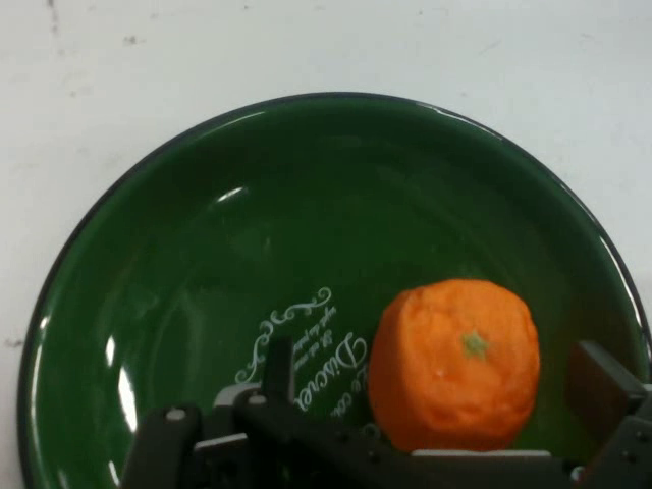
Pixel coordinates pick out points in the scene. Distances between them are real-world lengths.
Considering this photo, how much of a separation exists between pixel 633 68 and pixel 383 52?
12.1cm

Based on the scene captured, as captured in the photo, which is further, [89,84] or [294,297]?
[89,84]

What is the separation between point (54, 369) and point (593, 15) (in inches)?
11.75

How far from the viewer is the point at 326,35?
0.320 meters

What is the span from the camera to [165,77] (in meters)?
0.313

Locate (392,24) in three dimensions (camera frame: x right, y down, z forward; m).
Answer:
(0.034, -0.114, 0.321)

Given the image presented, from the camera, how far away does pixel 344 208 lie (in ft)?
0.884

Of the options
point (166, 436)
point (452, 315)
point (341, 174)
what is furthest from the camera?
point (341, 174)

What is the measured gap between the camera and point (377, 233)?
0.265 m

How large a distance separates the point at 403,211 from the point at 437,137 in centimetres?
3.5

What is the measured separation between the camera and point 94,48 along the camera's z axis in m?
0.323

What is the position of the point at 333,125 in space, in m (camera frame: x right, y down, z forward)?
(0.003, -0.051, 0.263)

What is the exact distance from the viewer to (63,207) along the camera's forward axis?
0.928 ft

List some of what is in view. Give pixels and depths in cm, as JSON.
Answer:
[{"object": "orange", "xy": [454, 363], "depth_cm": 19.5}]

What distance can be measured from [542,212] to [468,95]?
84mm

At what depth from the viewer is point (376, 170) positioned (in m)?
0.269

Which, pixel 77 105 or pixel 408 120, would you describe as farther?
pixel 77 105

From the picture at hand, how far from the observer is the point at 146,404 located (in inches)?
9.39
